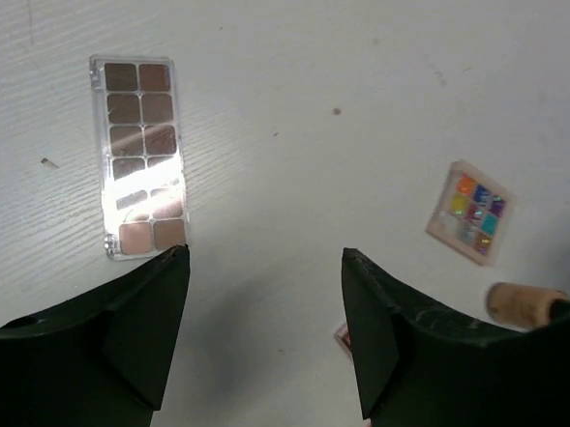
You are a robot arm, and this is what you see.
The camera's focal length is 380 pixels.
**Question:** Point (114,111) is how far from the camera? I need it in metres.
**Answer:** 0.242 metres from the camera.

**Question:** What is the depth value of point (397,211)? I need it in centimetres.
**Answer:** 31.5 centimetres.

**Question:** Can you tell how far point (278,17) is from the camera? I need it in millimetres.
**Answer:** Estimated at 287 millimetres.

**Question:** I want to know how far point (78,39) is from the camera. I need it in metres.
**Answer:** About 0.239 metres.

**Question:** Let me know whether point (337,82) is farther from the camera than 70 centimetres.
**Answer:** no

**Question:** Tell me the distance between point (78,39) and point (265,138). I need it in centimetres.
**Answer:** It's about 13.7 centimetres.

